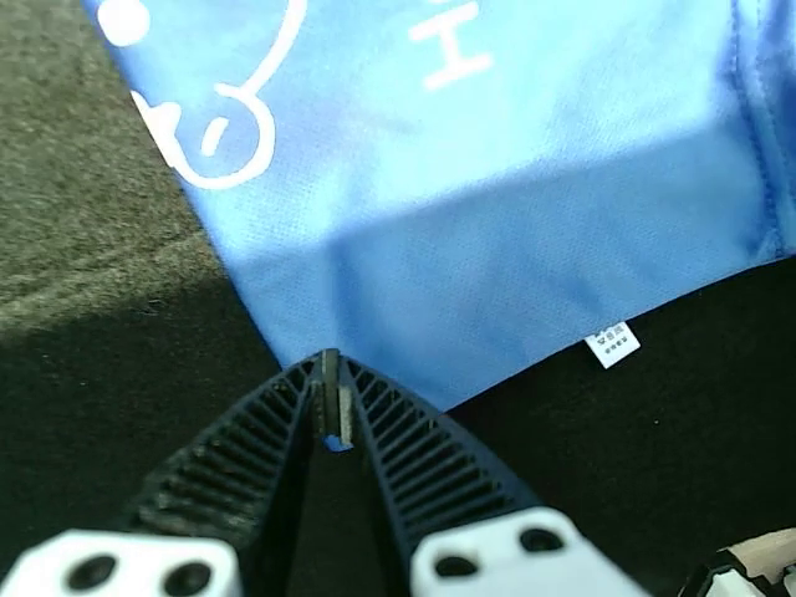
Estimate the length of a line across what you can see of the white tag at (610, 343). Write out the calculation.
Real size ≈ 1.5 cm
Endpoints: (594, 355), (631, 330)
Apparent size = √((631 - 594)² + (355 - 330)²) = 45 px
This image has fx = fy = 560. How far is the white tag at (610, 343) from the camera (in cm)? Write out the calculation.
Distance from the camera = focal length · real size / apparent size = 560 · 1.5 / 45 = 18.7 cm
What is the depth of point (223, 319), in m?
0.186
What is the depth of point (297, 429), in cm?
11.0
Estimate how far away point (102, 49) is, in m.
0.161
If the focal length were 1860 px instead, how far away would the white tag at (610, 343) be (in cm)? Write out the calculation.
Distance from the camera = focal length · real size / apparent size = 1860 · 1.5 / 45 = 62.0 cm
